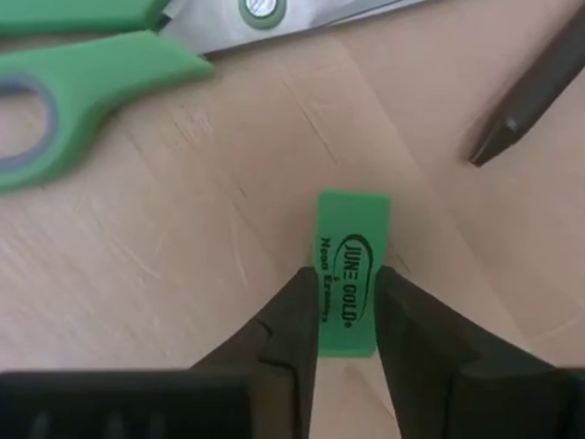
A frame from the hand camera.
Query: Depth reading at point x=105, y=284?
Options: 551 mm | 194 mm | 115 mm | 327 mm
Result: 115 mm
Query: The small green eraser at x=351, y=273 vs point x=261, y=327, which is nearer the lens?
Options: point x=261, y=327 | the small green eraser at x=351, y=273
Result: point x=261, y=327
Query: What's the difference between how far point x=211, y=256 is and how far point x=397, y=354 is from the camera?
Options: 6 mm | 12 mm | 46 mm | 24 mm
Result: 24 mm
